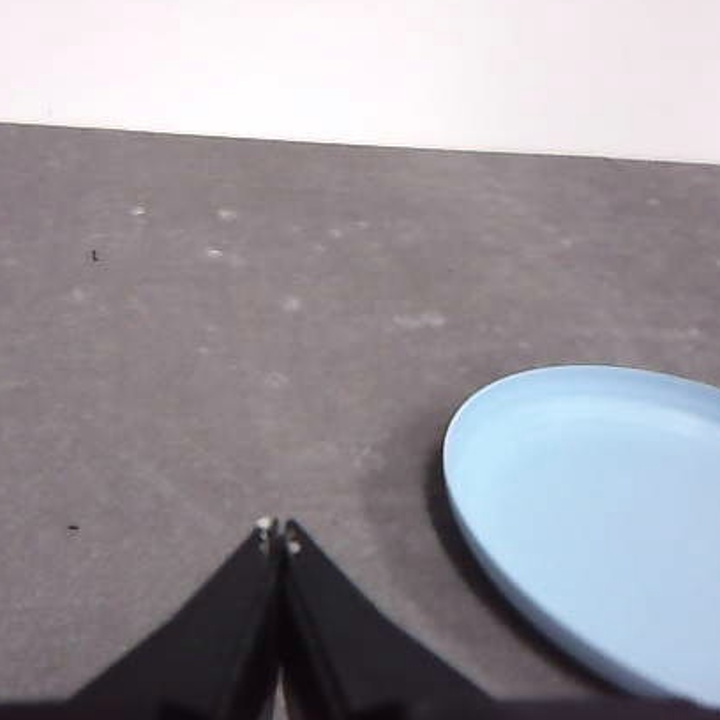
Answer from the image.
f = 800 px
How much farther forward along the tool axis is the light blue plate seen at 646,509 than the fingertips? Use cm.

20.3 centimeters ahead.

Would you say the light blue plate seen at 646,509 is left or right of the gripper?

Hmm, right.

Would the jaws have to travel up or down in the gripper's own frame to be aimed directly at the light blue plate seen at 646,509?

Move the gripper down.

